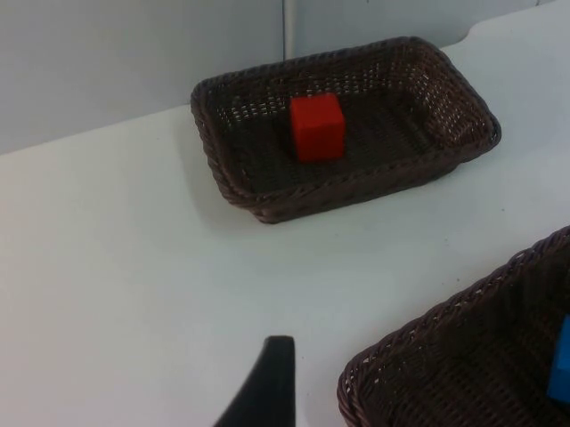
Q1. Versus the blue cube at (557, 375), is the red cube at (317, 119) further right or further left in the image?
A1. left

Q2. Does the red cube at (317, 119) span less than 2 cm in width?
A2. No

Q3. Which way, up or down in the image, would the red cube at (317, 119) have to slide to end up at the blue cube at (557, 375)?
A3. down

